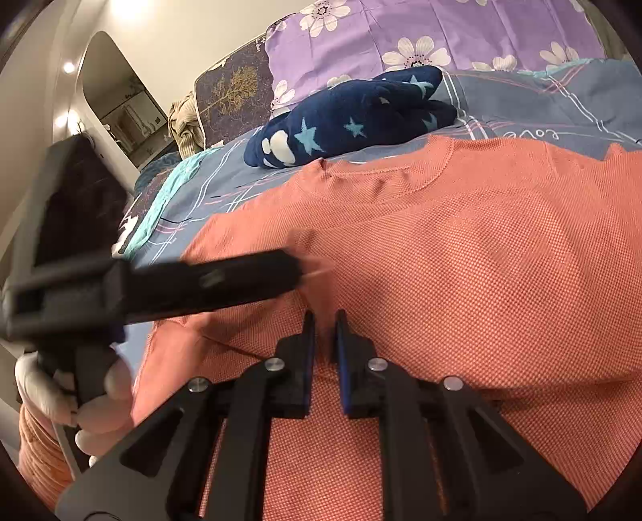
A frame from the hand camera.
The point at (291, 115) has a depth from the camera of 35.8cm.
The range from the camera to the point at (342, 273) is 14.2cm.
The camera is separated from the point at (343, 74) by 73.1cm.
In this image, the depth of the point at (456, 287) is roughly 10.4cm.
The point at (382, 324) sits 11.2cm from the camera.
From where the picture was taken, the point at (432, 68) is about 26.6cm away.
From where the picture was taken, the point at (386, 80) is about 23.6cm away.
